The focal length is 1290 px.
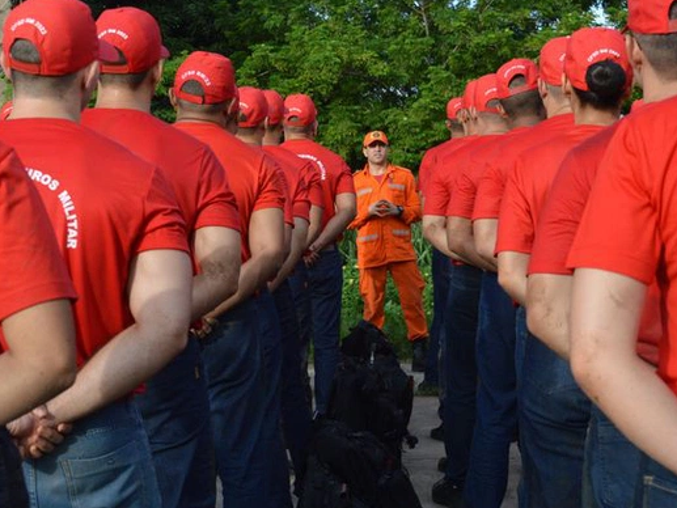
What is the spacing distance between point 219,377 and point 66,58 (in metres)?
2.12

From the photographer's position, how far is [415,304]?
1219 cm

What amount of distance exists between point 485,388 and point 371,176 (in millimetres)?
6768

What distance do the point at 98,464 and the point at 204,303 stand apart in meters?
0.96

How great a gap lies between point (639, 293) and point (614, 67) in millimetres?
2098

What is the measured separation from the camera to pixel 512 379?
592cm

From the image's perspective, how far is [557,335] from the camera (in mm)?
3433

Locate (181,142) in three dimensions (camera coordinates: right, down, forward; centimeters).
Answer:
(-50, -36, 413)

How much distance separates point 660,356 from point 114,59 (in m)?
1.90

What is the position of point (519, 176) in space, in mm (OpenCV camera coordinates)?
(581, -250, 4147)

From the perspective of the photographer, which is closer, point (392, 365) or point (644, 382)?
point (644, 382)

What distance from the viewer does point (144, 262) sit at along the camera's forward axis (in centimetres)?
317

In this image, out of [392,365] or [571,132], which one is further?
[392,365]

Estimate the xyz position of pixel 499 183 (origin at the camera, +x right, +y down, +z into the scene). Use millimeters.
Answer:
(706, -307, 5655)

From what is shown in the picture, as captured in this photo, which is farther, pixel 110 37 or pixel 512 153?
pixel 512 153

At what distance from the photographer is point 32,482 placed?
3.02 m

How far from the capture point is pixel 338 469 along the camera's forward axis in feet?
18.4

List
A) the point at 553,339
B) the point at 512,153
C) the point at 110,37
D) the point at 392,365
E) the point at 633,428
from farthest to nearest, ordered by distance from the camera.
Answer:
the point at 392,365, the point at 512,153, the point at 110,37, the point at 553,339, the point at 633,428

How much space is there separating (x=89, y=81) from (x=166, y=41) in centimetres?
2507

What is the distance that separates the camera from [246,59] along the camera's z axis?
2583 cm

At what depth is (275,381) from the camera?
5.87m

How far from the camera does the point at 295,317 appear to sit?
7.37 meters

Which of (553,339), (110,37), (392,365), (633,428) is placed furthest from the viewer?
(392,365)
